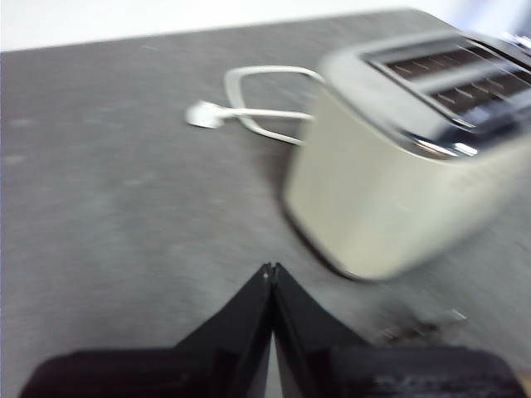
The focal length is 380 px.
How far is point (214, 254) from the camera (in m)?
0.382
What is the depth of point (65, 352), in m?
0.298
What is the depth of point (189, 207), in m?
0.420
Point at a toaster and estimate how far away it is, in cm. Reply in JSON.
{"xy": [413, 153], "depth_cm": 25.0}
